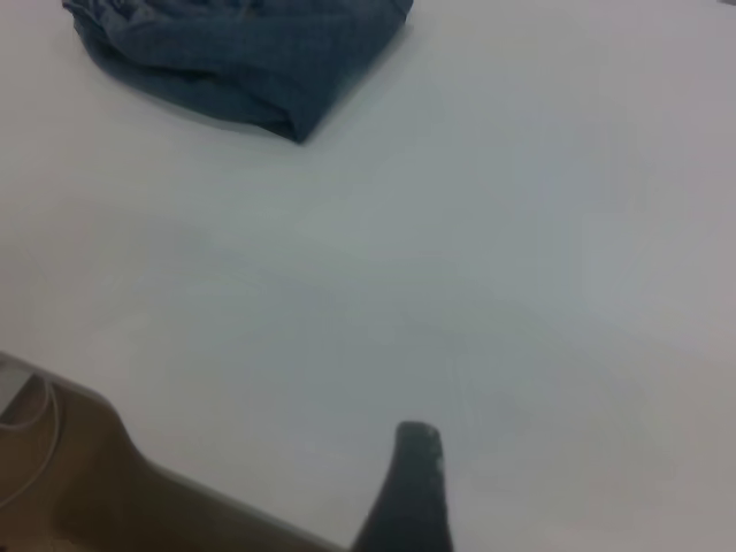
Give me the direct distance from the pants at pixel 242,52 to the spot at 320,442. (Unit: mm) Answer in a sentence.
Taking depth into account, the pants at pixel 242,52 and the spot at 320,442 are 312 mm apart.

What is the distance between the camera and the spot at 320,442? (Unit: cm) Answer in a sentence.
Relative to the camera, the spot at 320,442 sits at a depth of 40.8 cm.

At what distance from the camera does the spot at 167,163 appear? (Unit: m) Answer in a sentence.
The spot at 167,163 has a depth from the camera of 0.535 m.

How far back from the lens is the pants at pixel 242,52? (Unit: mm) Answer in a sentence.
The pants at pixel 242,52 appears at a camera distance of 545 mm.

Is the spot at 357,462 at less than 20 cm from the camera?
Nope

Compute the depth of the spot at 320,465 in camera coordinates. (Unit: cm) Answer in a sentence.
The distance between the lens and the spot at 320,465 is 40.1 cm.

